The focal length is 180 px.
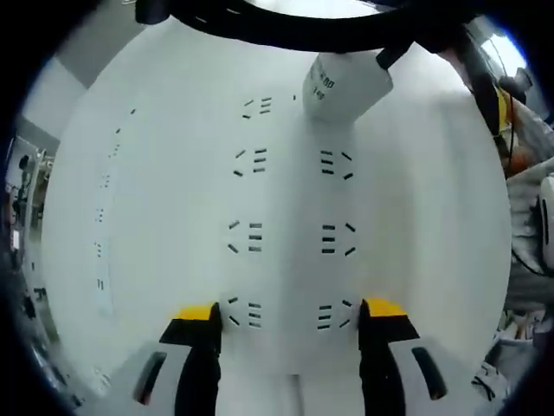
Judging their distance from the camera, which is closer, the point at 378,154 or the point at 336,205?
the point at 336,205

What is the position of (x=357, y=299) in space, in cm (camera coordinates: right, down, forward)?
(4.2, 4.7, 9.3)

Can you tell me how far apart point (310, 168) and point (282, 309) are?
0.254 feet

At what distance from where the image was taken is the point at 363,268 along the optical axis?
0.102 metres

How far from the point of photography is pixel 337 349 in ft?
0.282

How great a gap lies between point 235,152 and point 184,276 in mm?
95

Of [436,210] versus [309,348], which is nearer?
[309,348]

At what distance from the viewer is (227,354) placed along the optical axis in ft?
0.291

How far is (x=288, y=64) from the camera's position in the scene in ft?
0.471

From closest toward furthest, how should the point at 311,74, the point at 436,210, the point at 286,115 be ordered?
1. the point at 311,74
2. the point at 286,115
3. the point at 436,210

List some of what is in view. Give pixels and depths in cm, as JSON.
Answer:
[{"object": "white power strip", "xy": [290, 234], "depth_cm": 9.4}, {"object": "white charger", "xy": [347, 87], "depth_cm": 6.5}]

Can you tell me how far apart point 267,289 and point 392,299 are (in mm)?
96

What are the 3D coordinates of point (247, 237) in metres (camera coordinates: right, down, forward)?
(-0.021, 0.011, 0.098)

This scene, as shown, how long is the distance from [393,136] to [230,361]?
0.214 meters

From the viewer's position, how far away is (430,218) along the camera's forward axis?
119 mm

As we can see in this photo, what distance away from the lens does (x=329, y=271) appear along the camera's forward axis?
0.093m

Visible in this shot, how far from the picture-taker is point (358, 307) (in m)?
0.092

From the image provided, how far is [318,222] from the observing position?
96 millimetres
